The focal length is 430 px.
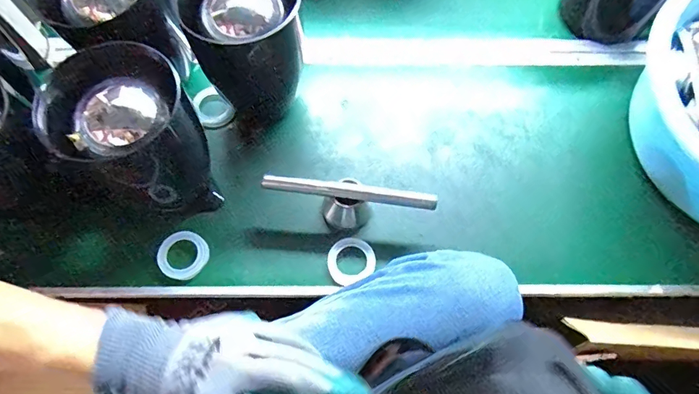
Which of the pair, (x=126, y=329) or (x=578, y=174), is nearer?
(x=126, y=329)

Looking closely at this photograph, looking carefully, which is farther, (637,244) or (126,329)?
(637,244)

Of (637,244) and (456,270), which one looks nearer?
(456,270)

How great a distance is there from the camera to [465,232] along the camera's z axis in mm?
555

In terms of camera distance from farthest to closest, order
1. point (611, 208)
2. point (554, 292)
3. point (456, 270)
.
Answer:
1. point (611, 208)
2. point (554, 292)
3. point (456, 270)

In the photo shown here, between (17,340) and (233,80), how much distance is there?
336 millimetres

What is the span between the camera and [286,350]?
0.300 m

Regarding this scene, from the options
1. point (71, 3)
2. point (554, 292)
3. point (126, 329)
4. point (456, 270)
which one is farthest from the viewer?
point (554, 292)

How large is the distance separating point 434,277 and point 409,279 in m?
0.025

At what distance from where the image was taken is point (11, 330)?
0.298 m

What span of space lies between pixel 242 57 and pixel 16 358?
13.55 inches

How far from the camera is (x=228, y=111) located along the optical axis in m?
0.600

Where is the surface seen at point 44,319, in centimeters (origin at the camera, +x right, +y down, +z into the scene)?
(-21.9, 8.8, 31.2)

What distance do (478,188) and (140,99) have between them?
1.355 ft

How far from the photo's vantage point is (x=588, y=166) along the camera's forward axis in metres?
0.588

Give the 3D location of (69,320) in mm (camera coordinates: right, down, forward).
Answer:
(-205, 90, 318)

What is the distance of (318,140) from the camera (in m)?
0.595

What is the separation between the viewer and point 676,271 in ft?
1.799

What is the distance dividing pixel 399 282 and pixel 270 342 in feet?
0.507

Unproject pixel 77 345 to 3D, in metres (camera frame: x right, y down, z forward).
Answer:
(-0.194, 0.106, 0.311)

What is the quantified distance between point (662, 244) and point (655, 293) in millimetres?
70

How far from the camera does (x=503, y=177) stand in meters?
0.582

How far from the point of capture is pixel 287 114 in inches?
23.53
